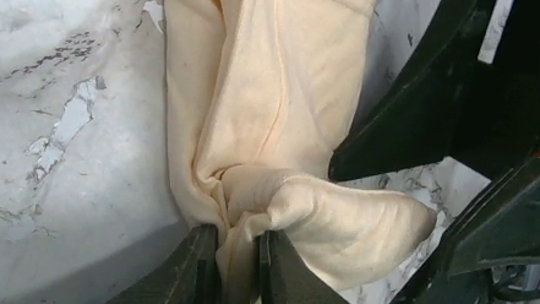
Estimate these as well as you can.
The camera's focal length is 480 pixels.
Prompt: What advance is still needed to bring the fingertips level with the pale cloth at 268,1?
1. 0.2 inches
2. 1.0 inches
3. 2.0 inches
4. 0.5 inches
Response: 3

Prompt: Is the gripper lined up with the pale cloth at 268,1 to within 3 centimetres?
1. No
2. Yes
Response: 1

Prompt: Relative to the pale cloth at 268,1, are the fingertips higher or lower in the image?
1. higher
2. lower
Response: 2

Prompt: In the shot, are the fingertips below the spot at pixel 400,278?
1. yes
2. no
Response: 2

